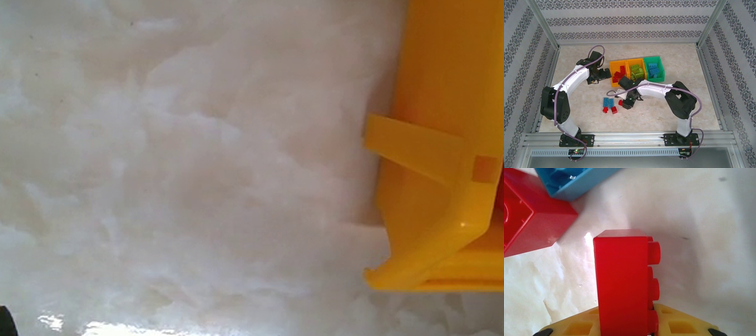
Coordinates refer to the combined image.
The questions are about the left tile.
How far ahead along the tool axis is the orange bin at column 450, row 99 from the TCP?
That'd be 7 centimetres.
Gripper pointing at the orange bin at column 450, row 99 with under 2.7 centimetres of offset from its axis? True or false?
false
